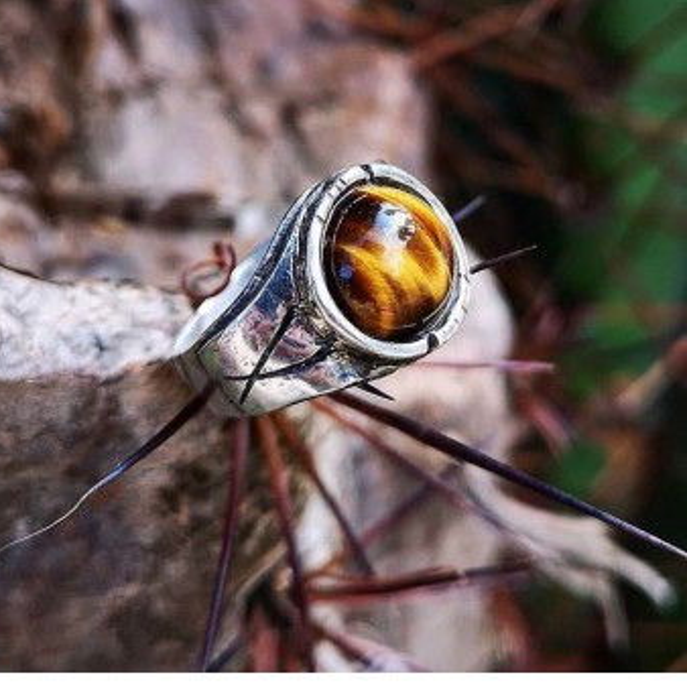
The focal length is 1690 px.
How broad is the tiger's eye gemstone, in centimetres? Roughly is fine. Tell me briefly.
Answer: About 1 centimeter across.
More than 4 centimeters wide: is that true of the metal bezel setting? Reply YES or NO.
Answer: NO
